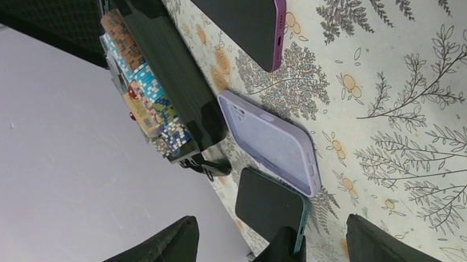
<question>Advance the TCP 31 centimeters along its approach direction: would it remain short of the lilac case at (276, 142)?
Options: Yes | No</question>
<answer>No</answer>
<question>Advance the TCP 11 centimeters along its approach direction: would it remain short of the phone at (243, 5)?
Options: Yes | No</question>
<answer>Yes</answer>
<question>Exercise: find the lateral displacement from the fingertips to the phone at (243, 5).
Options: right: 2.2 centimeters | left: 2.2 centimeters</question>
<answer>left: 2.2 centimeters</answer>
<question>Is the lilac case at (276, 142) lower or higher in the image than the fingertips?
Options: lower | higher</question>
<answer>higher</answer>
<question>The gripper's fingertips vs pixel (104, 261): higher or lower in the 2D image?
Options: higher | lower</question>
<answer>higher</answer>
